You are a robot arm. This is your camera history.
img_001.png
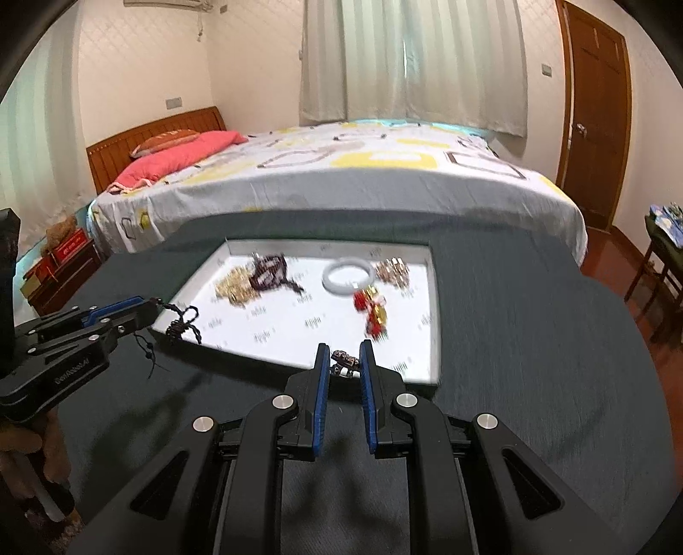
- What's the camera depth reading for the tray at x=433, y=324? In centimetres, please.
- Relative to the camera, the tray at x=433, y=324 sits at a depth of 25.7 cm.
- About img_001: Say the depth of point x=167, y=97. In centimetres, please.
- Along the camera's viewing axis, point x=167, y=97 is 127.5 cm out.
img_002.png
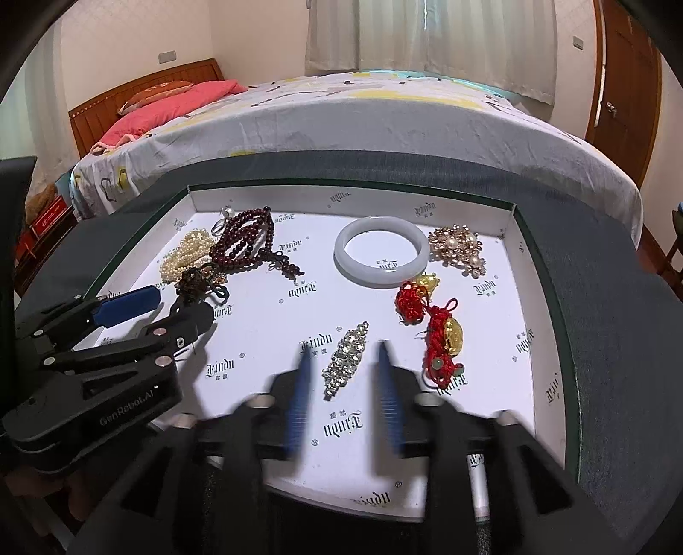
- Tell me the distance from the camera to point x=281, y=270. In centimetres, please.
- From the lens, point x=281, y=270 is about 18.7 cm away.
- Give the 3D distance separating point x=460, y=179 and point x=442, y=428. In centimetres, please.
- The vector from point x=460, y=179 to point x=442, y=428 has a length of 33.0 cm.
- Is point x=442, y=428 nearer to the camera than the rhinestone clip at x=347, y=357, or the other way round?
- Of point x=442, y=428 and the rhinestone clip at x=347, y=357, the one nearer the lens is point x=442, y=428.
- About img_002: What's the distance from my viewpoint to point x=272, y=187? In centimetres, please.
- The photo places point x=272, y=187 at a depth of 22.4 cm.
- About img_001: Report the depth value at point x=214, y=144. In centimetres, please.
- Point x=214, y=144 lies at roughly 129.5 cm from the camera.
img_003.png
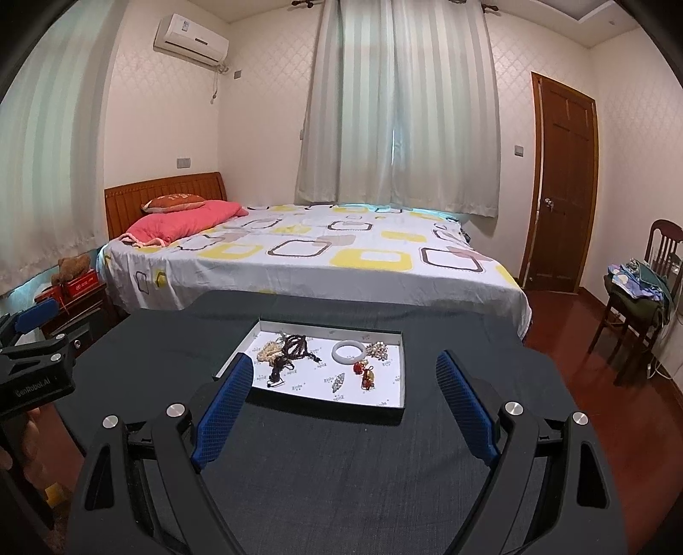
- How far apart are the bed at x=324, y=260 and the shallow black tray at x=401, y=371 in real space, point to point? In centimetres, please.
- The straight-line distance between the bed at x=324, y=260 and the shallow black tray at x=401, y=371 is 50.0 cm.
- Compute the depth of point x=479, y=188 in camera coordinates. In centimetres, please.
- The camera is separated from point x=479, y=188 by 179.4 cm.
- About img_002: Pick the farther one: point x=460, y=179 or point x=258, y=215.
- When point x=460, y=179 and point x=258, y=215 are compared by camera distance, the farther is point x=460, y=179.
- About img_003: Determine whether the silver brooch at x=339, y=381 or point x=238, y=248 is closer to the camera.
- The silver brooch at x=339, y=381 and point x=238, y=248 differ in depth, and the closer of them is the silver brooch at x=339, y=381.
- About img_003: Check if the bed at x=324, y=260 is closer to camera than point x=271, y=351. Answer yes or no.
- No.
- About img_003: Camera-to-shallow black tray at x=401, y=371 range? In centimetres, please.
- The shallow black tray at x=401, y=371 sits 46.0 cm from the camera.
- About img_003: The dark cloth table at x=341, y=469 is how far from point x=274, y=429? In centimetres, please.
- Going straight from point x=274, y=429 to the dark cloth table at x=341, y=469 covers 12.3 cm.
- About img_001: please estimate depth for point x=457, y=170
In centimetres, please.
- Seen from the camera, point x=457, y=170 lies at a depth of 50.9 cm.
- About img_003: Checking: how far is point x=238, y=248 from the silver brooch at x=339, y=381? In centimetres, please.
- Measured point to point, point x=238, y=248 and the silver brooch at x=339, y=381 are 78.4 cm apart.
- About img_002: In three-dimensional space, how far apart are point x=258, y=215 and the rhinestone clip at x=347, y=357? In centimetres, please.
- The actual distance between point x=258, y=215 and the rhinestone clip at x=347, y=357 is close to 15.4 cm.
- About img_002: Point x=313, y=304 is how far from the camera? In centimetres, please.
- Point x=313, y=304 appears at a camera distance of 16.5 cm.
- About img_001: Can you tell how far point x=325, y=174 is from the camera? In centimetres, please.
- The range from the camera to point x=325, y=174 is 56.4 cm.
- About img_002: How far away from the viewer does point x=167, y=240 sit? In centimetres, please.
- Judging by eye, point x=167, y=240 is 22.9 cm from the camera.
